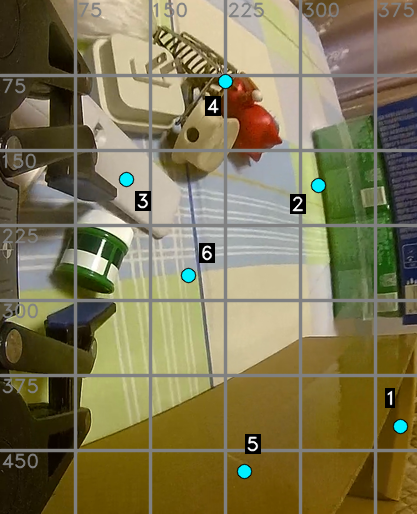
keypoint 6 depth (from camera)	23 cm.
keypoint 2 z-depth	43 cm.
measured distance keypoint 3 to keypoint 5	16 cm.
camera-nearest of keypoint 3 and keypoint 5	Keypoint 5.
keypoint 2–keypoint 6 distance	28 cm.
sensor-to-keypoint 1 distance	26 cm.
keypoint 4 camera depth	24 cm.
